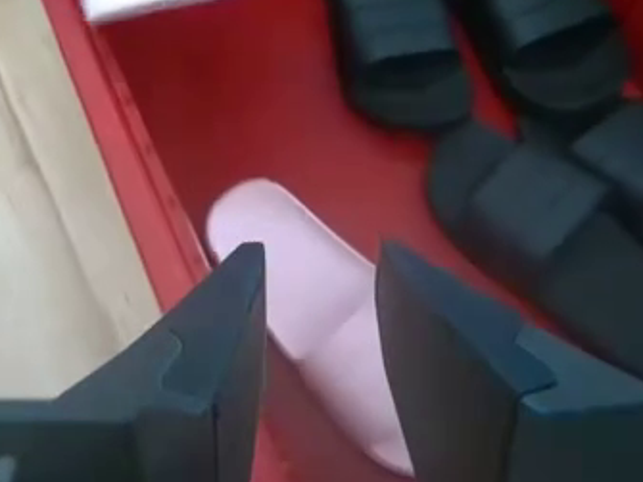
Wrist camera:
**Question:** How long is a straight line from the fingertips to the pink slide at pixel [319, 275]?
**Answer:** 13.0 in

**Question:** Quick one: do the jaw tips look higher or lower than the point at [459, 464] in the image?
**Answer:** higher

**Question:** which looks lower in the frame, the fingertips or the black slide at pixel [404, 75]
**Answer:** the fingertips

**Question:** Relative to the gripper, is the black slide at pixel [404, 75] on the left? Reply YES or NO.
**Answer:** NO

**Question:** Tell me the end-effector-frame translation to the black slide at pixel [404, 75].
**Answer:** 3.8 in right / 2.4 in down / 15.5 in forward

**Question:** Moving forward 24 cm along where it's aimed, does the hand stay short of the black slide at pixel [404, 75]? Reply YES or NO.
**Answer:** YES

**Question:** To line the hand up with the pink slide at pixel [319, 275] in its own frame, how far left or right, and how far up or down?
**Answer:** 0.9 in right / 6.8 in down

